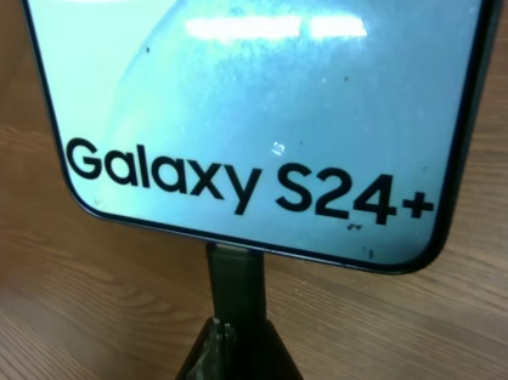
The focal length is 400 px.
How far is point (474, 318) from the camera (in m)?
0.34
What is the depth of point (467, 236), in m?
0.36
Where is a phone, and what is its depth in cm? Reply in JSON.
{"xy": [263, 98], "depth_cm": 6.1}
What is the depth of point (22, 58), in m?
0.78
